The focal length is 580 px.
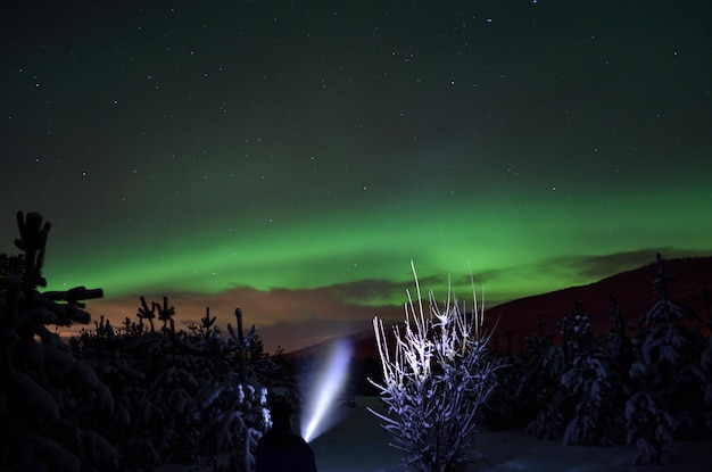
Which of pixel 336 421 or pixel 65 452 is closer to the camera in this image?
pixel 65 452

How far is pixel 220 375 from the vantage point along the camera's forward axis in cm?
1959

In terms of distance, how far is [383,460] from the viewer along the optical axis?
22609 mm

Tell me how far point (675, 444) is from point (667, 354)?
4.70 m

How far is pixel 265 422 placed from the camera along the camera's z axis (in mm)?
15680

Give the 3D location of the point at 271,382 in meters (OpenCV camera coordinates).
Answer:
(-4.49, 7.77, 30.59)

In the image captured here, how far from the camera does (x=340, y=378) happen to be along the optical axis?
57.2 meters

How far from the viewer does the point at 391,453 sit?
80.3ft

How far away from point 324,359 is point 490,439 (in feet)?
131

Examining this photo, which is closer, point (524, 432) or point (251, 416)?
point (251, 416)

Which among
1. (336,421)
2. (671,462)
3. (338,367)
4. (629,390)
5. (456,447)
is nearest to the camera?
(456,447)

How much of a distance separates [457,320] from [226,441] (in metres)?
6.81

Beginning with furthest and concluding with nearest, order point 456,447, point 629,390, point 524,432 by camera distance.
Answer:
point 524,432 → point 629,390 → point 456,447

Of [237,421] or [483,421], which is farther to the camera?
[483,421]

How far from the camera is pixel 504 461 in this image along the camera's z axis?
21.2 meters

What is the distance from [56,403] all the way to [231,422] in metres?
10.6

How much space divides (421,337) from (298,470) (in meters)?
9.38

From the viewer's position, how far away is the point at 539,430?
2634 cm

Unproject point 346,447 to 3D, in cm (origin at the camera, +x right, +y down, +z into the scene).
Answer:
(-44, 971, 2652)

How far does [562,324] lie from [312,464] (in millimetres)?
23360

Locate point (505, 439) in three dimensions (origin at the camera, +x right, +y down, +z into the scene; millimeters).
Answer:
(7222, 9831, 27906)

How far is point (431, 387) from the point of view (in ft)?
46.2

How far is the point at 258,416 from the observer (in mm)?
15719
